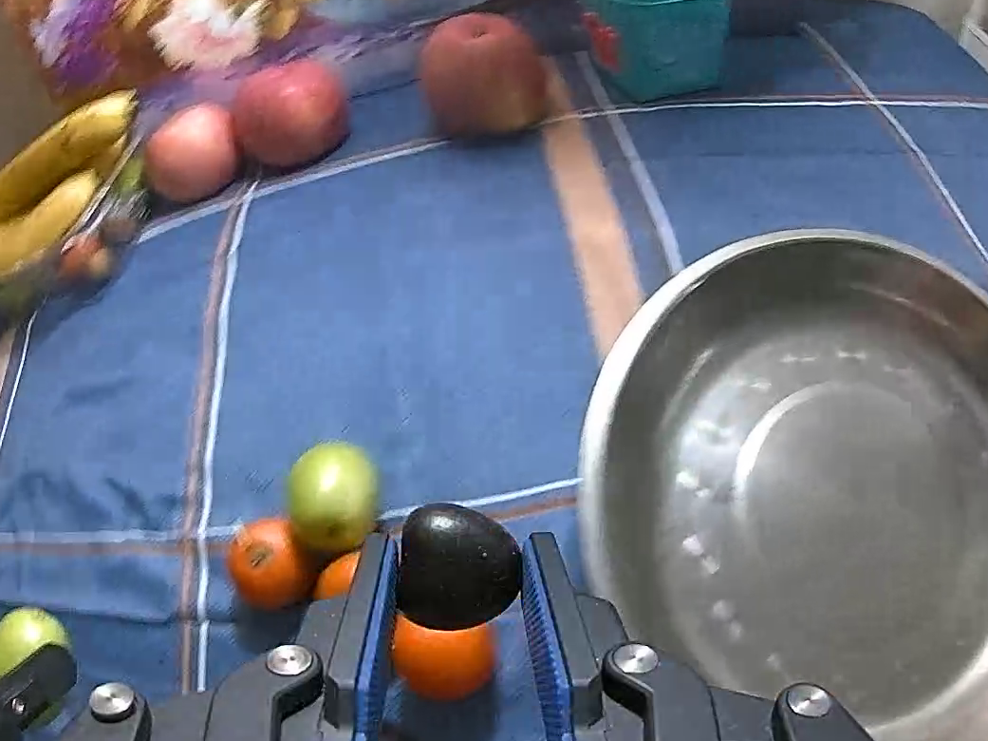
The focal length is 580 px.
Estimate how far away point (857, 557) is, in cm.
18.0
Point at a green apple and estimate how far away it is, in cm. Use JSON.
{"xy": [331, 484], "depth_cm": 20.2}
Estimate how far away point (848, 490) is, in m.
0.192
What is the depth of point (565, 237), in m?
0.268
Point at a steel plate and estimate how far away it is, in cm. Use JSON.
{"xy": [832, 475], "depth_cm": 19.6}
